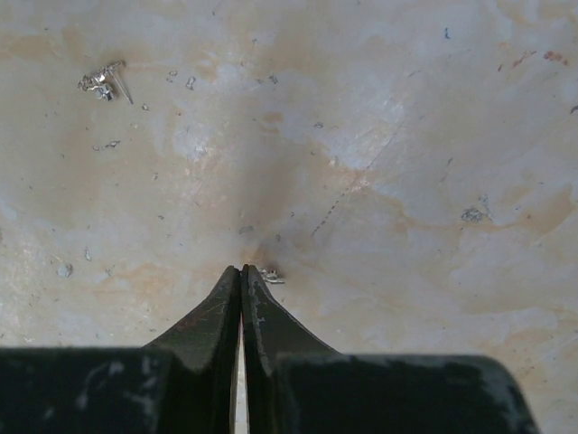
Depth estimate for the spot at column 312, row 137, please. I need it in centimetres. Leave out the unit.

14.0

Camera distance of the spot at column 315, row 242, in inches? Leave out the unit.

6.2

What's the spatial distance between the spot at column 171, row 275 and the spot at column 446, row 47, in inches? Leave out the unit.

5.3

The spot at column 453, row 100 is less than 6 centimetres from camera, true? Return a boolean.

false

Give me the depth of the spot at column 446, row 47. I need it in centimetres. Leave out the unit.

12.8

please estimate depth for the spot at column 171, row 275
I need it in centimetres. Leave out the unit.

16.6

